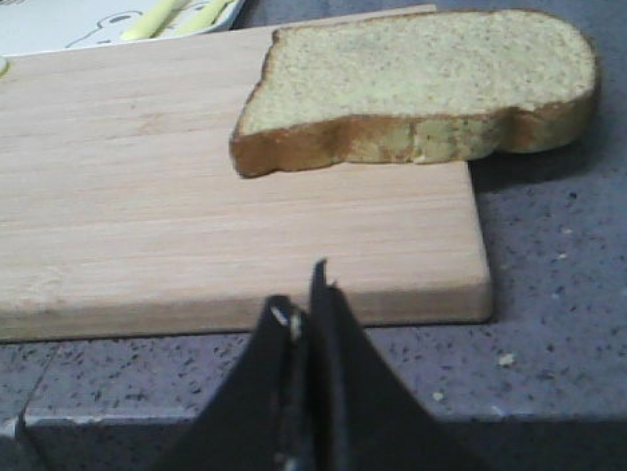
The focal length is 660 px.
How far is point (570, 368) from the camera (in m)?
0.179
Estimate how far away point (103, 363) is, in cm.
20.9
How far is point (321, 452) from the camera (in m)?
0.091
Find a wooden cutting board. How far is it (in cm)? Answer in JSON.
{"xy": [139, 192], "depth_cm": 26.6}
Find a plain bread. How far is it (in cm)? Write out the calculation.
Location: (425, 91)
Endpoints: (248, 99), (598, 72)
Size in the image = sqrt((598 - 248)**2 + (99 - 72)**2) = 351 px
Real size ~ 14.1 cm
Distance from the camera = focal length * real size / size in the image = 660 * 14.1 / 351 = 26.5 cm
